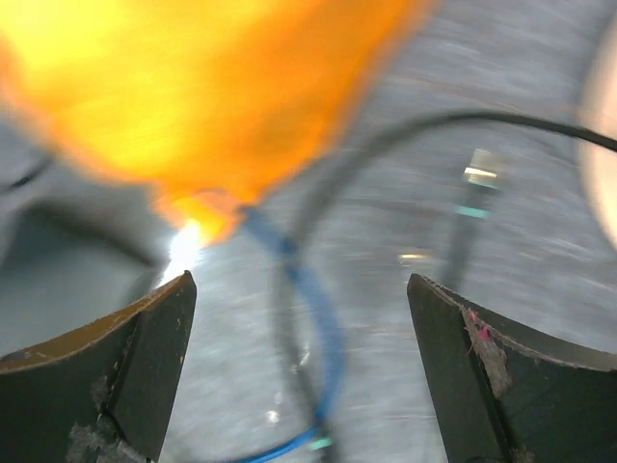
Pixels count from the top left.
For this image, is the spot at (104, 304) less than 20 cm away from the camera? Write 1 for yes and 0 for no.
0
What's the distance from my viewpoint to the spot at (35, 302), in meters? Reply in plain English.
The spot at (35, 302) sits 0.275 m from the camera.
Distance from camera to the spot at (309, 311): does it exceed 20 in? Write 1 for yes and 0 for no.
0
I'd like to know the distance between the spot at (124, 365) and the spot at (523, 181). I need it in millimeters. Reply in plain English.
Between the spot at (124, 365) and the spot at (523, 181), the distance is 263 mm.
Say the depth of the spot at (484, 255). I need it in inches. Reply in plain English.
The distance between the lens and the spot at (484, 255) is 10.4 in.
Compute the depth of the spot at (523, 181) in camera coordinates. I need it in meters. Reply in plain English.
The camera sees the spot at (523, 181) at a depth of 0.256 m.
